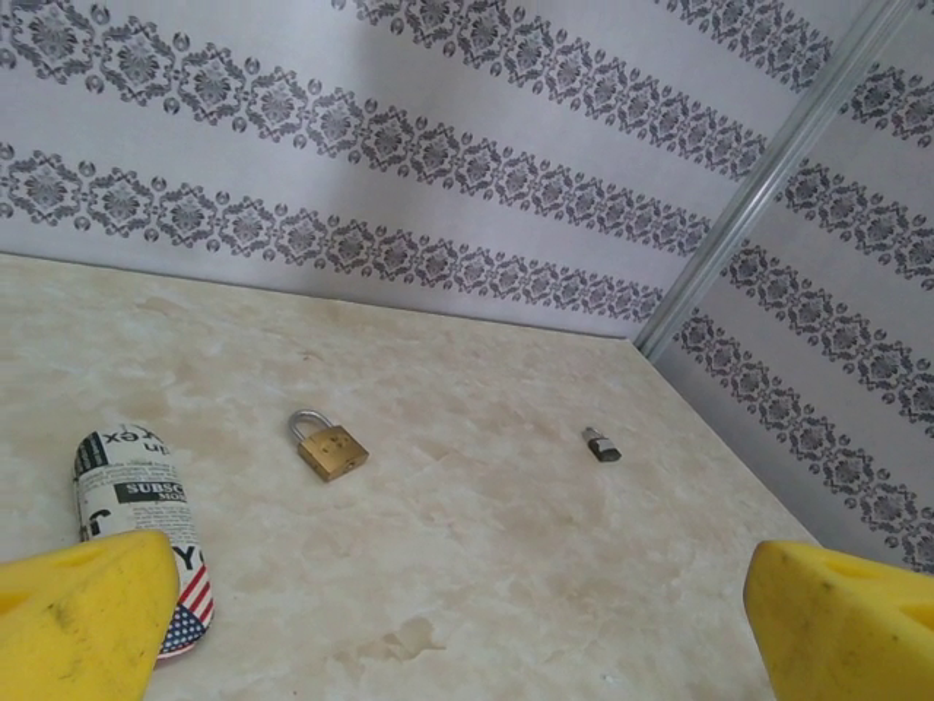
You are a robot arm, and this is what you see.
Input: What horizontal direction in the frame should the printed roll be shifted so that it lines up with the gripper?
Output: right
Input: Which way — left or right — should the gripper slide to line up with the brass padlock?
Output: left
